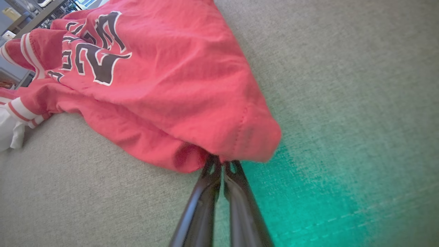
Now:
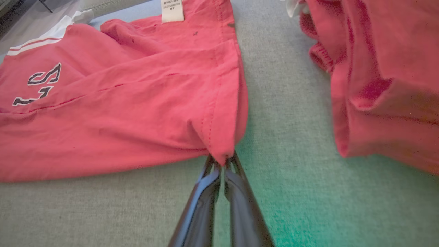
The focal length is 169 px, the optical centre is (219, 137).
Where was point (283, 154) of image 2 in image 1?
[234, 17]
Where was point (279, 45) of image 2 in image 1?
out of view
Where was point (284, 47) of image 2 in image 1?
out of view
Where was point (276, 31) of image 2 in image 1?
out of view
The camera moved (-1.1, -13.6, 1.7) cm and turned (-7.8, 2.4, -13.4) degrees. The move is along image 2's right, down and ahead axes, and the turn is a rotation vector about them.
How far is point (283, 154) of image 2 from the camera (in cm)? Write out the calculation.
Match in image 1: (234, 17)
Lens distortion: small
Without the rotation = (234, 17) rotated by (7.8, -2.4, 13.4) degrees = (261, -13)
Disparity in y = -13 - 154 = -167 px
Pixels from centre = -13 - 137 = -150 px
Depth = (focal length * move down - pixels from centre * move ahead) / disparity = (169 * (-13.6) - (-150) * 1.7) / (-167) = (-2298.4 - (-255)) / (-167) = -2043.4 / (-167) = 12.2 cm
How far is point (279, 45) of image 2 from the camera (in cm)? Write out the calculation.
Match in image 1: out of view, so can't triangulate
Depth by eye ≈ 16.1 cm
